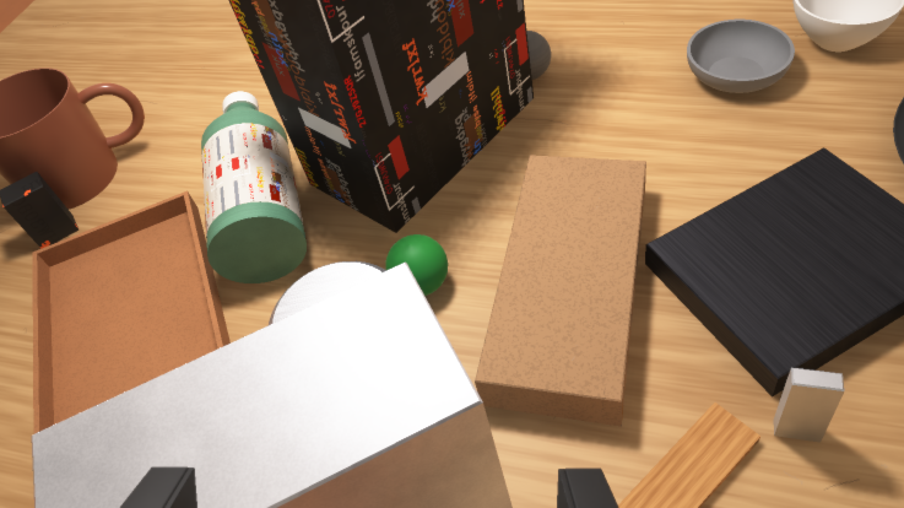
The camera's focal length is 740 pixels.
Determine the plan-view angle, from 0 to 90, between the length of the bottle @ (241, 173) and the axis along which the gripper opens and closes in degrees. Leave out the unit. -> 74
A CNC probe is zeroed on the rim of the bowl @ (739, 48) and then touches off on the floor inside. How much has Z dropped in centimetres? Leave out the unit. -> 2.4
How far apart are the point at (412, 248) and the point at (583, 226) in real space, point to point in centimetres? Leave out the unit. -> 11.4
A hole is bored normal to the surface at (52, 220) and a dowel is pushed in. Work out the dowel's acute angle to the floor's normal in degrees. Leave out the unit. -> 90
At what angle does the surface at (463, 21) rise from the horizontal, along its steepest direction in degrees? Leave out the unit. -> 90
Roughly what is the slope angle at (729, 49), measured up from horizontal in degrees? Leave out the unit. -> 35
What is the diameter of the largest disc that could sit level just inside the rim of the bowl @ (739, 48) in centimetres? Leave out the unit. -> 7.6
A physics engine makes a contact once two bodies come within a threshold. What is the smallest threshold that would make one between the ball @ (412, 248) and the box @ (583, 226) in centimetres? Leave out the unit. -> 4.0
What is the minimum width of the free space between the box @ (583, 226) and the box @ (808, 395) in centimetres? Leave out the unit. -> 8.2
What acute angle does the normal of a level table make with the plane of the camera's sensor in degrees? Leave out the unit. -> 50
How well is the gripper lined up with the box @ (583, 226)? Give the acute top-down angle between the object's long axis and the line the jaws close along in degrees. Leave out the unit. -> 76
